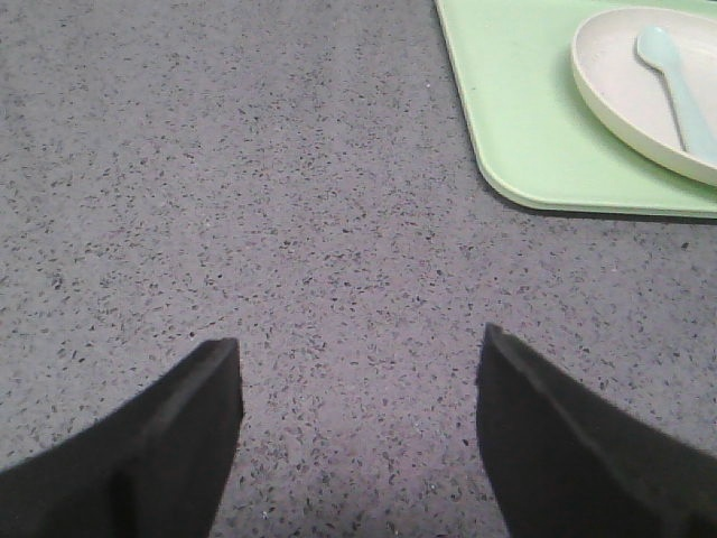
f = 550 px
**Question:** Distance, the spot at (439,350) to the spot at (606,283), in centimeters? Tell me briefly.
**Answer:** About 10.4 centimetres, straight-line.

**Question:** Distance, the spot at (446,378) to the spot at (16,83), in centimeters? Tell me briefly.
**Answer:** About 29.9 centimetres, straight-line.

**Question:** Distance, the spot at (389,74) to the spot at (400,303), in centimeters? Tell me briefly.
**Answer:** About 19.0 centimetres, straight-line.

